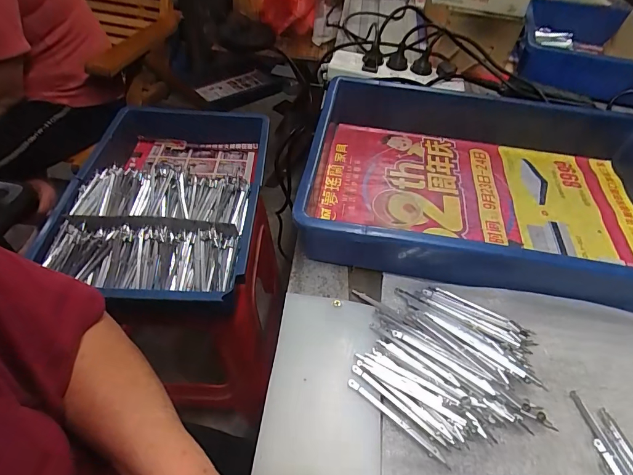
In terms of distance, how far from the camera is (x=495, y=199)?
468mm

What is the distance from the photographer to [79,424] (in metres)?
0.250

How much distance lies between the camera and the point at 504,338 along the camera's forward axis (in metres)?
0.333

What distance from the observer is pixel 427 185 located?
486mm

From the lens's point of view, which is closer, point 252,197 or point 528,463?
point 528,463

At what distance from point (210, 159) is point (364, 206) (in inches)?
16.06

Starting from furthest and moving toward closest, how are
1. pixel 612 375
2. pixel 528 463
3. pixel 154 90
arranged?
pixel 154 90 > pixel 612 375 > pixel 528 463

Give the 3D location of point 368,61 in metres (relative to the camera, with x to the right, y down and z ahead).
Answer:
(0.081, -0.276, 0.589)

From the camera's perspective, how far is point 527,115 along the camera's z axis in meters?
0.490

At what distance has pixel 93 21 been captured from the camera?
0.824 metres

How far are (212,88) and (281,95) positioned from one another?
0.963ft

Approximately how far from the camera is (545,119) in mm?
484

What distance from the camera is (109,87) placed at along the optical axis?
2.783 ft

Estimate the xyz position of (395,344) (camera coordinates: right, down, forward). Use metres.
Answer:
(0.069, 0.095, 0.333)

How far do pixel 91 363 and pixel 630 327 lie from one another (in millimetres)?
479

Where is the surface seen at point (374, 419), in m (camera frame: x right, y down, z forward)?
(0.046, 0.146, 0.302)

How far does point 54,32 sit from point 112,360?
83.1cm

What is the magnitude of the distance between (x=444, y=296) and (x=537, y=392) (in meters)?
0.109

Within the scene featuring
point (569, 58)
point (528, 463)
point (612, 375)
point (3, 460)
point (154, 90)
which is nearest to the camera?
point (3, 460)

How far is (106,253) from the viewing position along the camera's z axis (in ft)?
1.628

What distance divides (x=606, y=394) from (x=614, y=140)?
1.132ft
